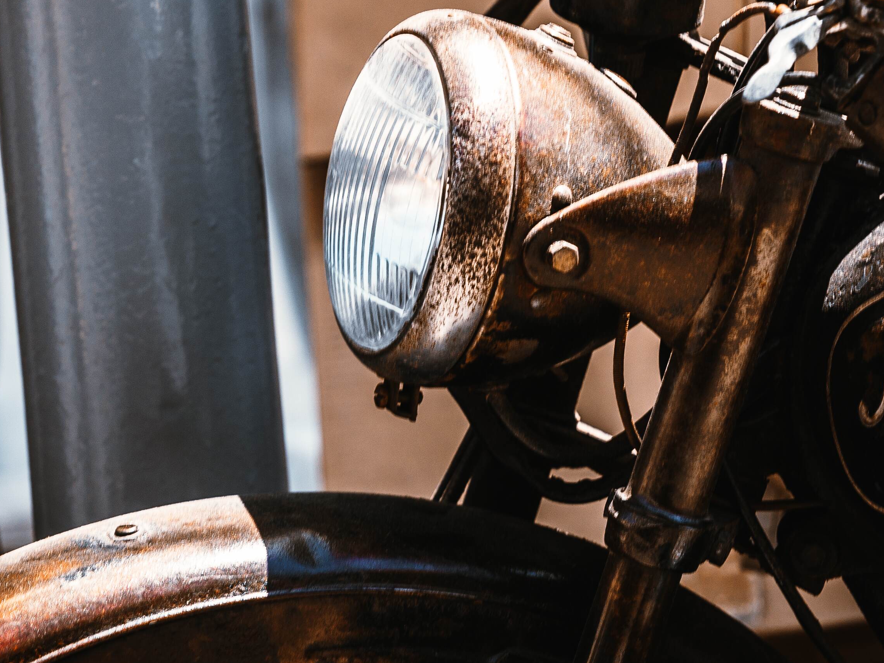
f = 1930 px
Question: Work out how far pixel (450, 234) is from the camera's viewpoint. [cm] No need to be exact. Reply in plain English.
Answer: 86cm from the camera.

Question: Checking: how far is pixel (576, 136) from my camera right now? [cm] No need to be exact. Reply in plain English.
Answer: Pixel (576, 136) sits about 89cm away.

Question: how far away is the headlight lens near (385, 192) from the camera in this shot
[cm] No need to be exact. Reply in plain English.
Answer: 90cm or so.

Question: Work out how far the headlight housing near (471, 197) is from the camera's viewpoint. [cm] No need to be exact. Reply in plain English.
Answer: Roughly 85cm from the viewpoint.

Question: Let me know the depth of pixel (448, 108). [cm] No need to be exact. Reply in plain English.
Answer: About 86cm from the camera.

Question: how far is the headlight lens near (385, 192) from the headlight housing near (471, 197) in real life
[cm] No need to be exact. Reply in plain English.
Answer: Looks like 7cm.

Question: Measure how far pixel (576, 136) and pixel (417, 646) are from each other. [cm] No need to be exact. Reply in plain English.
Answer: About 25cm apart.

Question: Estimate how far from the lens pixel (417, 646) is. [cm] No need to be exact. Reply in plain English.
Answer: 90cm.

